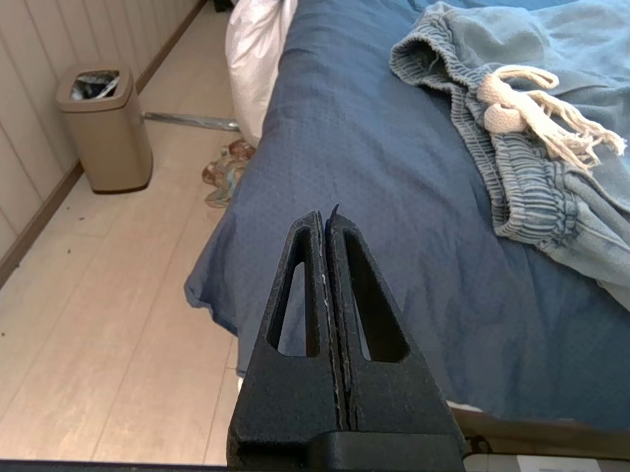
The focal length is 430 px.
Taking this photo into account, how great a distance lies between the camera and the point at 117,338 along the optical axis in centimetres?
98.5

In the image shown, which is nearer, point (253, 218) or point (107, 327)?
point (253, 218)

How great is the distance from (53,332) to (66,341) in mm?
49

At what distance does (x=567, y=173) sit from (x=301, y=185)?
23.9 centimetres

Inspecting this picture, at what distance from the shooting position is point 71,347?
3.171ft

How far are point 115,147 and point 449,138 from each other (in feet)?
3.417

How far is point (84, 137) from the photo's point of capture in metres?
1.150

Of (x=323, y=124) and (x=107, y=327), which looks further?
(x=107, y=327)

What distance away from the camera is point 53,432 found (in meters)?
0.852

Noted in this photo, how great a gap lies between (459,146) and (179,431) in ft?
2.589

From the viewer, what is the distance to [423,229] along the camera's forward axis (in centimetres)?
40.2

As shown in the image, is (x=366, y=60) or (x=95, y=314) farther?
(x=95, y=314)

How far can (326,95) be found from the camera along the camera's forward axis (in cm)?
46.8

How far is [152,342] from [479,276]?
0.820 meters

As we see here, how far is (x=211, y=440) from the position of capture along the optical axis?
2.831 feet

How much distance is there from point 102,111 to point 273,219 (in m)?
0.915

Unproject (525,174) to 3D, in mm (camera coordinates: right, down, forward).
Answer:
(192, -57, 405)

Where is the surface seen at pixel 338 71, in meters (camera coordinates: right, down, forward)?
(0.027, -0.191, 0.497)

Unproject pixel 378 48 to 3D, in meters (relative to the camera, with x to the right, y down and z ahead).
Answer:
(0.076, -0.229, 0.531)

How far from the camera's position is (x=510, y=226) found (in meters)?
0.395

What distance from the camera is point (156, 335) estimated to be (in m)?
0.993
